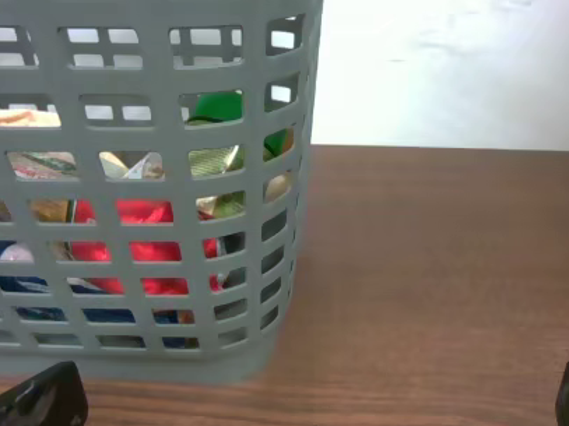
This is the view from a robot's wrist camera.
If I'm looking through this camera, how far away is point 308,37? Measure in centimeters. Roughly 19 cm
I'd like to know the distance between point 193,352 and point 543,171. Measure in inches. Roughly 19 in
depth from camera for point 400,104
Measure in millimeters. Roughly 583 mm
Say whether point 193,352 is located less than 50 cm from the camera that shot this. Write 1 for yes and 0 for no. 1
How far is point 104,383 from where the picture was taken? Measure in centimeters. Roughly 29 cm
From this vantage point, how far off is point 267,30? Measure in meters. Roughly 0.17 m
